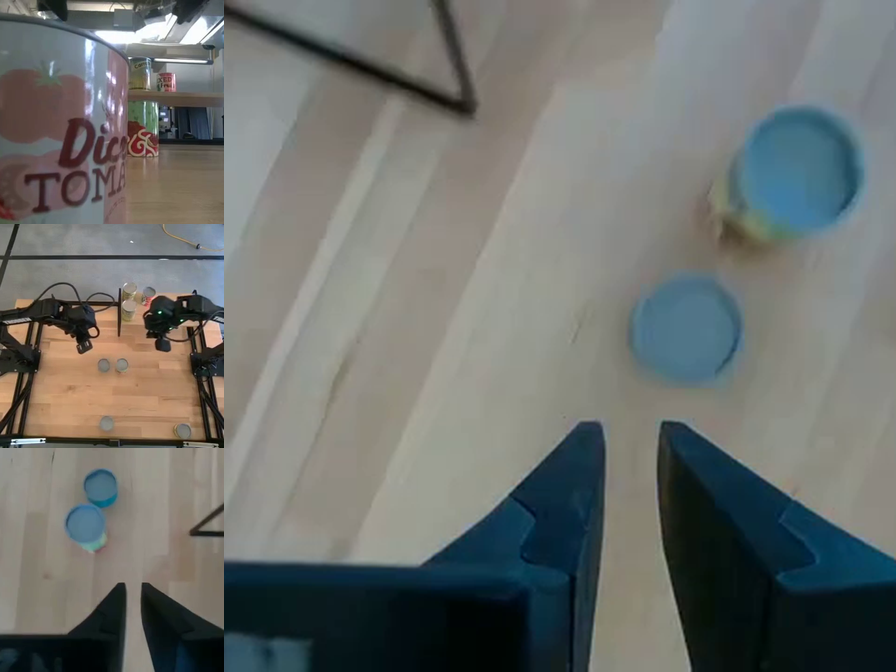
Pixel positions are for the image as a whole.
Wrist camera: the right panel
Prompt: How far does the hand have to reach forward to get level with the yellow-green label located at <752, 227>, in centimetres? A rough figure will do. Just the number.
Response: 24

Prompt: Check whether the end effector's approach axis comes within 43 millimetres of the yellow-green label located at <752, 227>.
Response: nope

